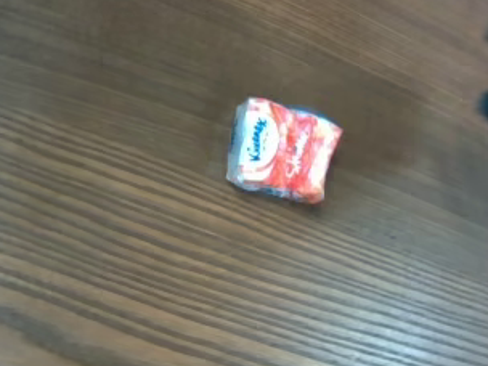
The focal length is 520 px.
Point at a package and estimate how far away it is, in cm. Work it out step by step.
Pixel: (286, 138)
Edge pixels: (231, 137), (328, 165)
Size in pixels = sqrt((328 - 231)^2 + (165 - 137)^2) = 101 px
Actual size: about 6.7 cm
Depth = focal length * actual size / size in pixels = 520 * 6.7 / 101 = 34.5 cm
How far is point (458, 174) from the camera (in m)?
0.417
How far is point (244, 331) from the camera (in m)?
0.358
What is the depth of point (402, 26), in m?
0.401
